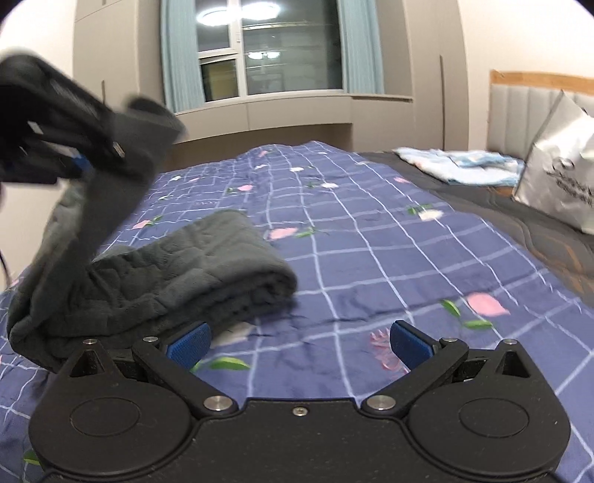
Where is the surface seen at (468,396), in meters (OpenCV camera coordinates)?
(0.040, 0.034, 0.052)

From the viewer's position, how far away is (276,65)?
198.7cm

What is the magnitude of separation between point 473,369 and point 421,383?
0.099ft

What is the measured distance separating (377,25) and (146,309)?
98.76 inches

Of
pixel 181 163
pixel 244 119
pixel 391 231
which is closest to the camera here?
pixel 391 231

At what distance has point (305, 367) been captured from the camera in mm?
191

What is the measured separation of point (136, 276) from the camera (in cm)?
26.2

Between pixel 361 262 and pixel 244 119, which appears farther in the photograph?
pixel 244 119

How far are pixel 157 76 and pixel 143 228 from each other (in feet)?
6.04

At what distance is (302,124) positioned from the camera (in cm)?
159.2

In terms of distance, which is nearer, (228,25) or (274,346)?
(274,346)

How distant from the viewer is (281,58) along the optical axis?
6.471 ft

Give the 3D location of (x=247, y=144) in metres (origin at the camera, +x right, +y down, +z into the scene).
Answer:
(-0.373, -0.759, 1.768)

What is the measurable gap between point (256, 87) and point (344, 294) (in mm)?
2338

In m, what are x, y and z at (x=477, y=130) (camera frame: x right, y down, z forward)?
(1.315, -0.940, 1.625)

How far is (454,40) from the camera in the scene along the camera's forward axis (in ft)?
4.45

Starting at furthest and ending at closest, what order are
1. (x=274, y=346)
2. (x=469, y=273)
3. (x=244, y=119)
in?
(x=244, y=119), (x=469, y=273), (x=274, y=346)

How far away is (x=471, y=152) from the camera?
3.149 feet

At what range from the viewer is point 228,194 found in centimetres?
68.1

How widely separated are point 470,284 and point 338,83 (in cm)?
251.0

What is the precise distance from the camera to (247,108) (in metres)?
1.49

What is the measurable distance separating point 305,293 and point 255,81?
7.682 ft

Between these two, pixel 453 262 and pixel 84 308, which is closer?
pixel 84 308
